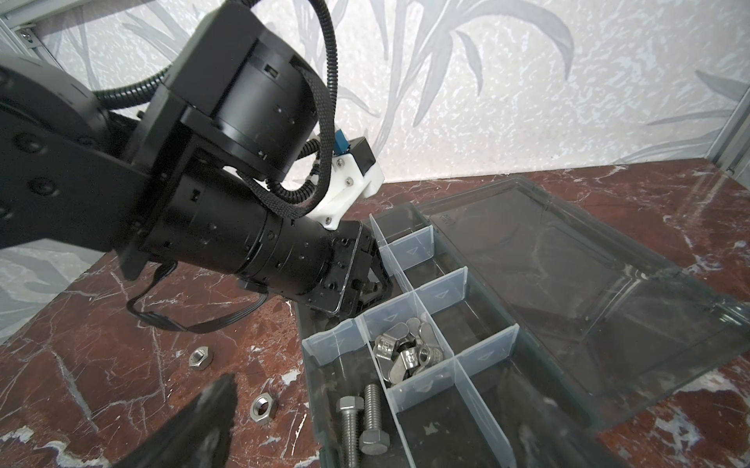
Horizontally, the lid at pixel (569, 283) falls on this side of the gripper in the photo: right
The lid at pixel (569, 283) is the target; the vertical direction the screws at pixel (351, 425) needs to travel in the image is up.
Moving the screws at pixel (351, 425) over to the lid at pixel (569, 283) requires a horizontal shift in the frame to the right.
